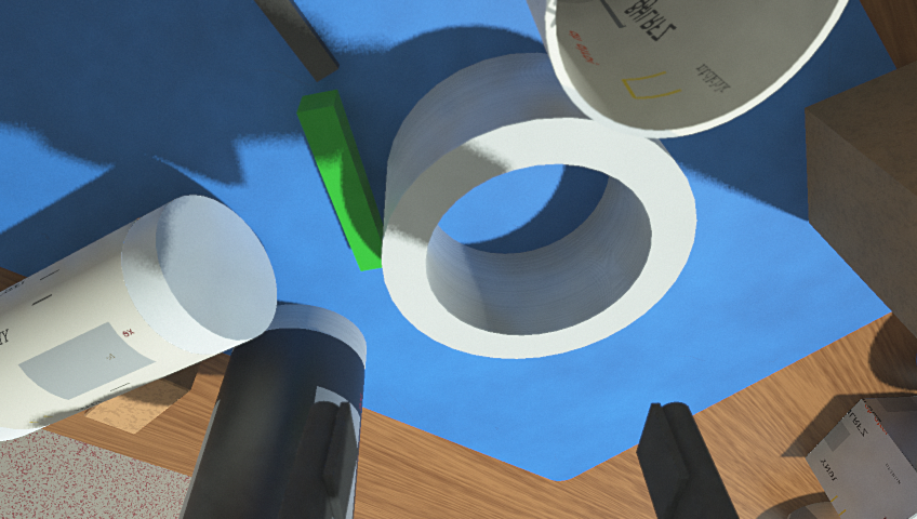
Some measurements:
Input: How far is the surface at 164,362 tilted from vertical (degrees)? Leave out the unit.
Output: 69
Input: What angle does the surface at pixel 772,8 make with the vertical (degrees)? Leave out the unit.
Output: 2
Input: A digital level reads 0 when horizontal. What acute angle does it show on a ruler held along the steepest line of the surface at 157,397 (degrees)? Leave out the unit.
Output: 0
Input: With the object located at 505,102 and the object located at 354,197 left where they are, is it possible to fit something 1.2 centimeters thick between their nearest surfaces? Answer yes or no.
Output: no
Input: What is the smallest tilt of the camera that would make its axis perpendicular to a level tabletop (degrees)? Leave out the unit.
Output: 42
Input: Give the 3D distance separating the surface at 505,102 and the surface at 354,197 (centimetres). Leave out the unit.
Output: 7.2
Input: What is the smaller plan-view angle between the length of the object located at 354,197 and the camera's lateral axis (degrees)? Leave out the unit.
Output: 81
